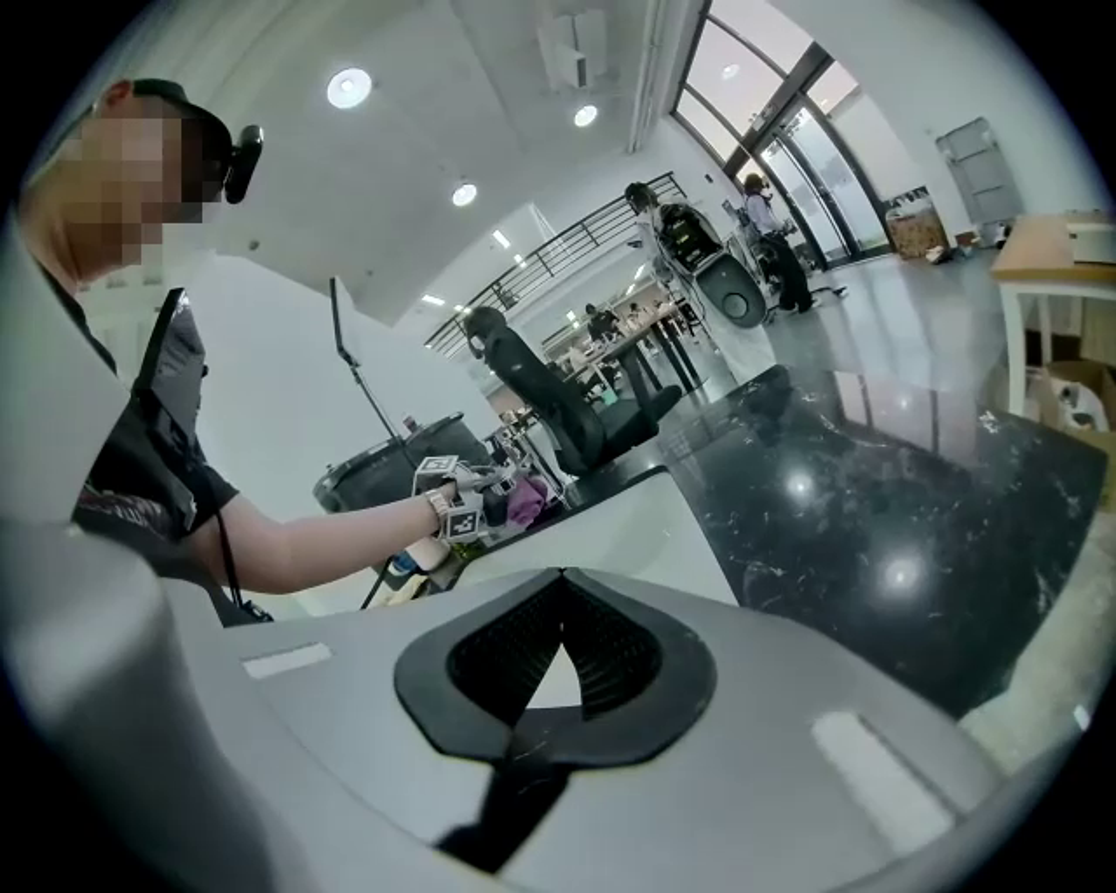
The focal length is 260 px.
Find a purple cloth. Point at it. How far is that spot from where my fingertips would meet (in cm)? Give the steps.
Where the fingertips would meet: pixel (545, 563), depth ≈ 10.7 cm
Purple cloth: pixel (529, 497), depth ≈ 47.7 cm
Forward = object depth - fingertip depth = 47.7 - 10.7 = 37.0 cm
Right of the fingertips ≈ -5.2 cm
Down from the fingertips ≈ 5.5 cm
Total distance = sqrt(forward^2 + right^2 + down^2) = sqrt(37.0^2 + (-5.2)^2 + 5.5^2) = 37.8 cm
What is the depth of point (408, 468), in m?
1.370
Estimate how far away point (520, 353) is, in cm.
87.6
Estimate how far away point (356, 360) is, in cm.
106.1
